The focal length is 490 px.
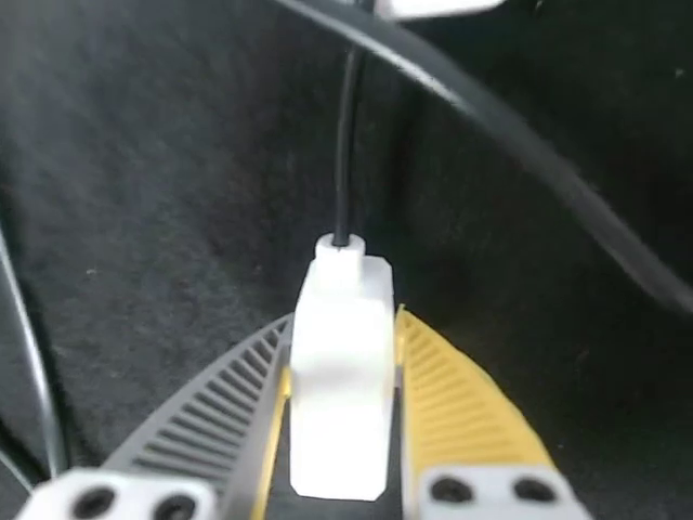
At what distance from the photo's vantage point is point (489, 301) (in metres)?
0.12

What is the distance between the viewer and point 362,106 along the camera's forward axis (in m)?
0.11

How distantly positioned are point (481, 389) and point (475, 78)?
6.4 cm

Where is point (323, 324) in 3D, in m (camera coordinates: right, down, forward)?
(-0.003, 0.015, 0.105)

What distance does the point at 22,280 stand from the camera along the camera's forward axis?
0.409 feet

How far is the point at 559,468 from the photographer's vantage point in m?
0.14

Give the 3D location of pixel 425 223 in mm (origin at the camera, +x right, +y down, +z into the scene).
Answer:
(21, -7, 116)

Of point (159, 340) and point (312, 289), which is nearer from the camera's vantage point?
point (312, 289)

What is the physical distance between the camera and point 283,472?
14.5 cm

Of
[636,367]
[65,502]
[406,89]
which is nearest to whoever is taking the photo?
[65,502]

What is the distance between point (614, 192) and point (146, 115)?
0.11 meters

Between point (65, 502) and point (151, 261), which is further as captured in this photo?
point (151, 261)

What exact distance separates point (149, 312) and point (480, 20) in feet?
0.34

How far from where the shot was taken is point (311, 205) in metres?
0.12

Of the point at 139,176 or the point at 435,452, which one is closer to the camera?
the point at 435,452

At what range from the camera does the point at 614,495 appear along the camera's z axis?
144 mm

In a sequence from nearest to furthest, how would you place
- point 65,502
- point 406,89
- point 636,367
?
point 65,502 < point 406,89 < point 636,367

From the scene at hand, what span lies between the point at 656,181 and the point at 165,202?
11.2 cm

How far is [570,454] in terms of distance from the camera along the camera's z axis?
0.456ft

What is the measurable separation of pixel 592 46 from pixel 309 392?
9.4cm

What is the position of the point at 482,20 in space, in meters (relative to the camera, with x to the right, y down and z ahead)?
(0.030, -0.047, 0.099)

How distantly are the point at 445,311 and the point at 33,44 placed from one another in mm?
110

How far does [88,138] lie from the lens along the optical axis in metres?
0.11
